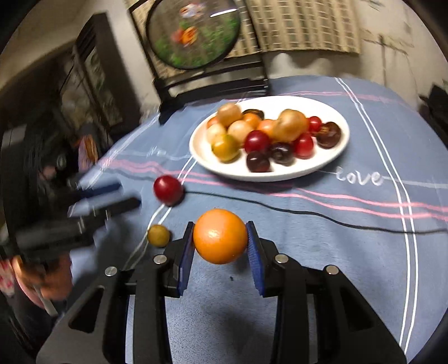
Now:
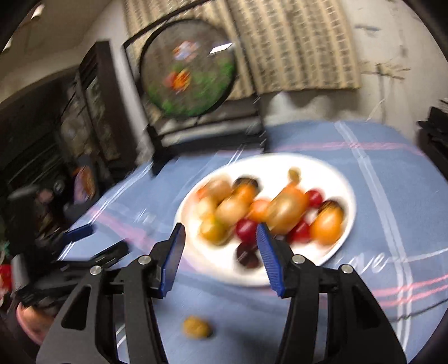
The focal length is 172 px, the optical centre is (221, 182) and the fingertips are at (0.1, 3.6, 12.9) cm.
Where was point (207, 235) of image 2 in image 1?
[218, 149]
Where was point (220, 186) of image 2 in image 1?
[230, 109]
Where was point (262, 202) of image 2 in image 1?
[268, 121]
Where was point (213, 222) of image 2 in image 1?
[224, 140]
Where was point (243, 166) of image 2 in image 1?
[248, 104]
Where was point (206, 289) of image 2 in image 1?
[219, 196]
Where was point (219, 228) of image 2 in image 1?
[230, 144]
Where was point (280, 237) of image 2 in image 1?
[285, 147]
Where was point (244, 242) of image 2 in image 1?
[253, 150]
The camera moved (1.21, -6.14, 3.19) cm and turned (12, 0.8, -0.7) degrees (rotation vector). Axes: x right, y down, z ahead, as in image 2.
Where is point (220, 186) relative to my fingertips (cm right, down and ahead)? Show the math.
Match in image 1: (230, 109)
Lens distortion: too large to triangulate
Depth ≈ 23.0 cm
Right of the camera = (x − centre x) × depth / focal length = (220 − 221) × 23.0 / 172 = -0.1 cm
Down from the camera = (y − centre y) × depth / focal length = (186 − 182) × 23.0 / 172 = 0.5 cm
From the fingertips = (right, down, depth) − fingertips = (-0.1, 0.5, 23.0) − (0.1, 3.6, 12.9) = (-0.2, -3.1, 10.1) cm
Between the fingers? no
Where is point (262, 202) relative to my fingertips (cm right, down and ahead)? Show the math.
Match in image 1: (268, 121)
Lens distortion: too large to triangulate
Depth ≈ 21.4 cm
Right of the camera = (x − centre x) × depth / focal length = (262 − 221) × 21.4 / 172 = 5.1 cm
Down from the camera = (y − centre y) × depth / focal length = (202 − 182) × 21.4 / 172 = 2.5 cm
From the fingertips = (right, down, depth) − fingertips = (5.1, 2.5, 21.4) − (0.1, 3.6, 12.9) = (5.0, -1.1, 8.5) cm
Between the fingers? no
